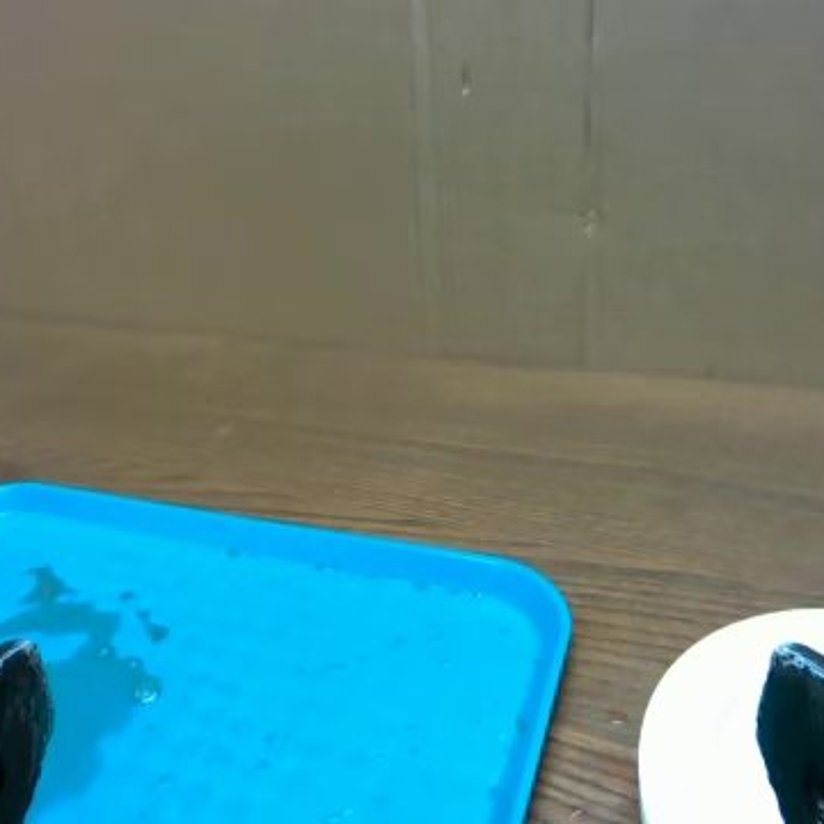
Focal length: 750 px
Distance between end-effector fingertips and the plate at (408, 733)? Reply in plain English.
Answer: Distance from the claw tips to the plate is estimated at 235 millimeters.
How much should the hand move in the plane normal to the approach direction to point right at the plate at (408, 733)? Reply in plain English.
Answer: To line the gripper up with the plate at (408, 733) in its own frame, it should move 2 millimeters to the right and 179 millimeters down.
